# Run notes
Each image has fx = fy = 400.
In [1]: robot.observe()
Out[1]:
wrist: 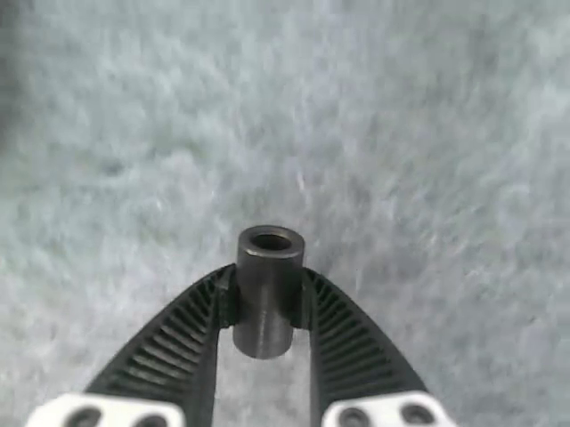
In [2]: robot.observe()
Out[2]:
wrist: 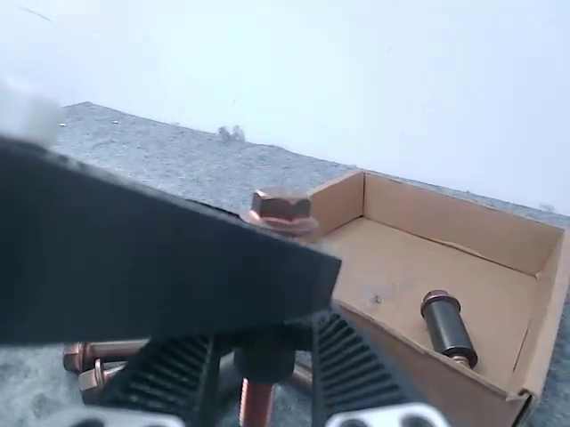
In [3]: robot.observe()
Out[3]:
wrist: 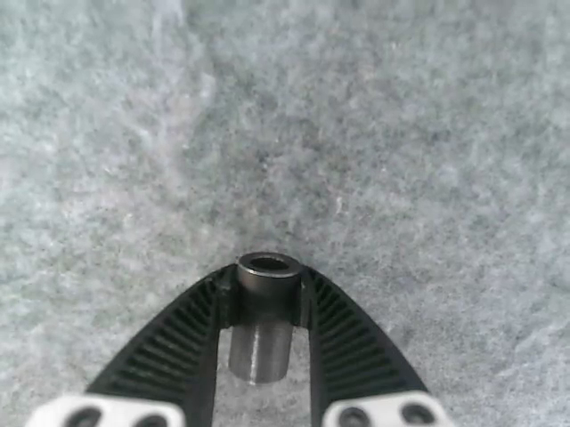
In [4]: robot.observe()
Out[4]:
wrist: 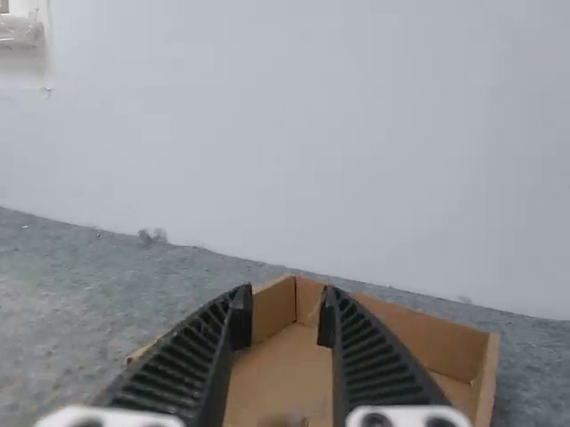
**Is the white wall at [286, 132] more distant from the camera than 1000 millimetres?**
no

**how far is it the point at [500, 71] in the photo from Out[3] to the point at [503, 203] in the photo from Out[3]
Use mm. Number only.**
37

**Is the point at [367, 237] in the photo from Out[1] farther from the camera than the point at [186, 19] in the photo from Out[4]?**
no

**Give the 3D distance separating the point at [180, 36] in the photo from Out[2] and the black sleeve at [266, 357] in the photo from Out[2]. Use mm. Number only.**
558

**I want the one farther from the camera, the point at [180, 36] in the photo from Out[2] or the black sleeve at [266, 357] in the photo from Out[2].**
point at [180, 36] in the photo from Out[2]

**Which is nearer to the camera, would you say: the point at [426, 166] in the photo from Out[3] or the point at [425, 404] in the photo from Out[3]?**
point at [425, 404] in the photo from Out[3]

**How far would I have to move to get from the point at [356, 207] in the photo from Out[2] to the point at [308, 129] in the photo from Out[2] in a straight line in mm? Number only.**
206

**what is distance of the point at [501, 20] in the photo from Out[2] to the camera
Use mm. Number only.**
372

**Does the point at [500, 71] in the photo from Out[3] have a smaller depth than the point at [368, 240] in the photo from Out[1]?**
yes

